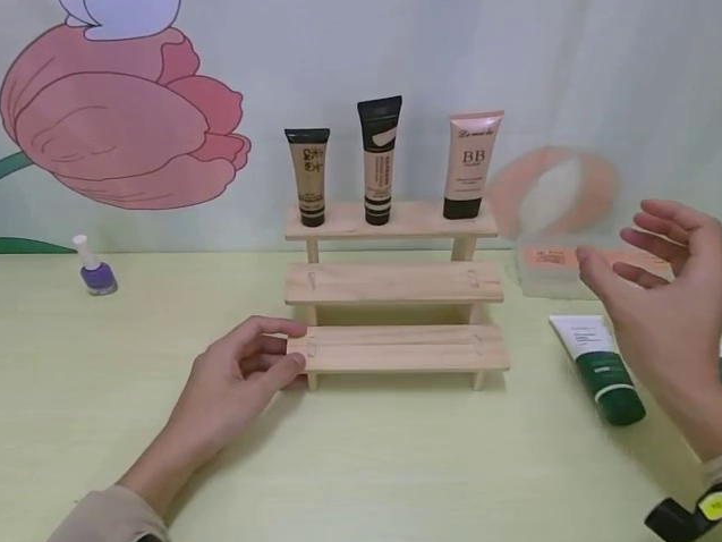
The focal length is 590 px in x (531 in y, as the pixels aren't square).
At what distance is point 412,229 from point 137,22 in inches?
12.48

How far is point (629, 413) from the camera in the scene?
523 mm

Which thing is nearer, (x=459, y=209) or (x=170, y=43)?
(x=170, y=43)

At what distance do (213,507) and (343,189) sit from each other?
342mm

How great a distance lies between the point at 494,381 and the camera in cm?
56.3

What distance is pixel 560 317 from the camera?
2.026ft

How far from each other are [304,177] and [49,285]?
369mm

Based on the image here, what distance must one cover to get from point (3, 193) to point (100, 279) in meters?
0.150

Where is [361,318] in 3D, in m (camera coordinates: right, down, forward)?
(0.000, 0.059, 0.665)

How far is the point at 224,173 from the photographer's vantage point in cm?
60.9

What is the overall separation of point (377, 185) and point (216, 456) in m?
0.291

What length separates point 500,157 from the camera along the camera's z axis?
1.994 ft

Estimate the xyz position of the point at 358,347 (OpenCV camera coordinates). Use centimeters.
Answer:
(-0.3, 7.8, 54.5)

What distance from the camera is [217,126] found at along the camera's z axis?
1.854 ft

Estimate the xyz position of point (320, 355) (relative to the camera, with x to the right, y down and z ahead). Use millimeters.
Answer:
(-37, 86, 539)

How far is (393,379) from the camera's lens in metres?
0.554

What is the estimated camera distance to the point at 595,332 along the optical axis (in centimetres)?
58.7

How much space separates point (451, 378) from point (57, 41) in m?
0.488

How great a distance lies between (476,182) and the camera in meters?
0.535
